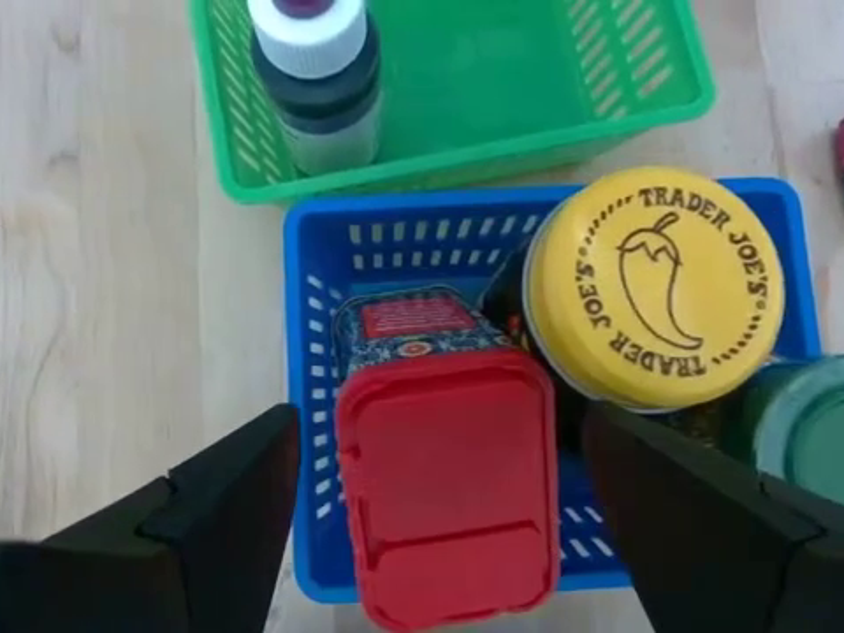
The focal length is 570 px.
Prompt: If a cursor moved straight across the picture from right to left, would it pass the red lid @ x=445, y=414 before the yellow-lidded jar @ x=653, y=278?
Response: No

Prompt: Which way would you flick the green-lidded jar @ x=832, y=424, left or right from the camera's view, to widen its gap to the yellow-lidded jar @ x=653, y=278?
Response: Right

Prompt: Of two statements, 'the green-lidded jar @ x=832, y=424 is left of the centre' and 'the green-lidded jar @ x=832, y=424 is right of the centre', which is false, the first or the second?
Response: The first

